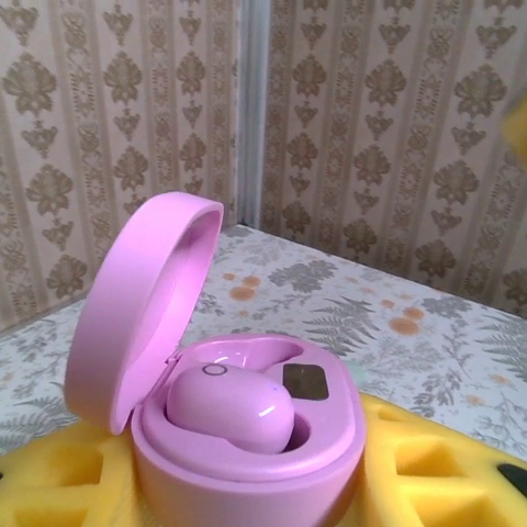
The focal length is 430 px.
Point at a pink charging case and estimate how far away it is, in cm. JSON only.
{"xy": [247, 461], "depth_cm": 5.8}
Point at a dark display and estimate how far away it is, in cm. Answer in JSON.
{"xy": [305, 382], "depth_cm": 8.1}
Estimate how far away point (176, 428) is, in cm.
6.5
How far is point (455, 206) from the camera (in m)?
0.69
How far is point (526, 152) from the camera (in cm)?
9.3
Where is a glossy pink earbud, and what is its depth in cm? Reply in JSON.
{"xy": [231, 408], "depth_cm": 6.3}
